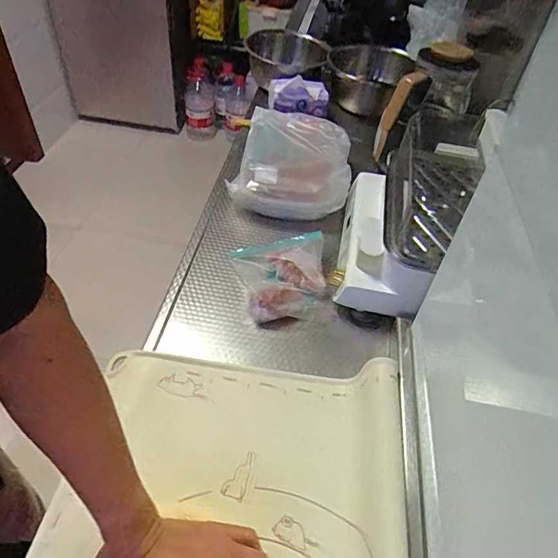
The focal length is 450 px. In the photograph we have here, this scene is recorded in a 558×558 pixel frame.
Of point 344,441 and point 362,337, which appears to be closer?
point 344,441

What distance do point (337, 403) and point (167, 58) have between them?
2.327 m

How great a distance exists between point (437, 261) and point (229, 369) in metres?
0.317

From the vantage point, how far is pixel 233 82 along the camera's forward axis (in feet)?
7.570

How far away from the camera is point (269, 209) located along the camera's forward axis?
0.825 metres

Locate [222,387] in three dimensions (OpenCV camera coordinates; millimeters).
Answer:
(-75, 144, 601)

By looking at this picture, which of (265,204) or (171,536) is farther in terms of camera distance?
(265,204)

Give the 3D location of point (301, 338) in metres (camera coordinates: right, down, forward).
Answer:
(0.034, 0.089, 0.675)

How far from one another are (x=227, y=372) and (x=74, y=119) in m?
2.454

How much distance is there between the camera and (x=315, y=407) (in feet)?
1.937

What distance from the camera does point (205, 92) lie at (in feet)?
7.882

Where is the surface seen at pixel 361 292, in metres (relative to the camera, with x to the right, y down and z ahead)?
(0.122, 0.020, 0.672)

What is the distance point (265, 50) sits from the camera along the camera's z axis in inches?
48.84

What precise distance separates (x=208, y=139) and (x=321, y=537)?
219.6 centimetres

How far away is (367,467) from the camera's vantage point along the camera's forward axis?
0.520 m

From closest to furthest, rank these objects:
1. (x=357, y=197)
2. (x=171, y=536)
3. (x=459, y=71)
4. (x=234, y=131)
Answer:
(x=171, y=536), (x=357, y=197), (x=459, y=71), (x=234, y=131)

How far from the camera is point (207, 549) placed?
40.5cm

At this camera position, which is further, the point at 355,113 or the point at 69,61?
the point at 69,61

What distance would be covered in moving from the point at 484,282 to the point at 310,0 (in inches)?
58.71

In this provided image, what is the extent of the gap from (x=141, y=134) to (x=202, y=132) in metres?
0.428

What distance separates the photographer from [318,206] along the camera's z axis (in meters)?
0.819

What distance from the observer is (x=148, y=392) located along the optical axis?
586 mm

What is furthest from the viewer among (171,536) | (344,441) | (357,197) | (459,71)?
(459,71)
